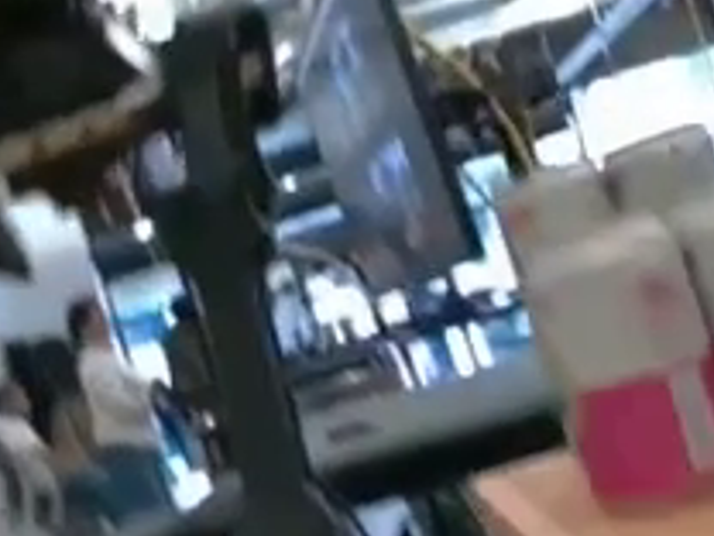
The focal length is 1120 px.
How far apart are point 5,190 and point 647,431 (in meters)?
0.274

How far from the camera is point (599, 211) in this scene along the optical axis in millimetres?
557

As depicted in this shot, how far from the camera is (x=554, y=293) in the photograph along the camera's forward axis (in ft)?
1.554

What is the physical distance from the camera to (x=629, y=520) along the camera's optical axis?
46.2cm

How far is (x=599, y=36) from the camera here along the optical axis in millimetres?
5076

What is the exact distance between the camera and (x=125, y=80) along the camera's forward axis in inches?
16.88

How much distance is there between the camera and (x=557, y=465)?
61.7 centimetres

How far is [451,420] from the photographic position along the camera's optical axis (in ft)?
3.701

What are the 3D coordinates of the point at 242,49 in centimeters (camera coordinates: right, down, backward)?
(-4.6, -8.6, -44.1)

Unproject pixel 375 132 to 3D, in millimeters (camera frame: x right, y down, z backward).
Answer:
(18, -146, -1215)

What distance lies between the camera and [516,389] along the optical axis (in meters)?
1.215

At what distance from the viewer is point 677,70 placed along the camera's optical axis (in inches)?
199.66

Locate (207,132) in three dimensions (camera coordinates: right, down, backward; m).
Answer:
(-0.055, -0.049, -0.400)
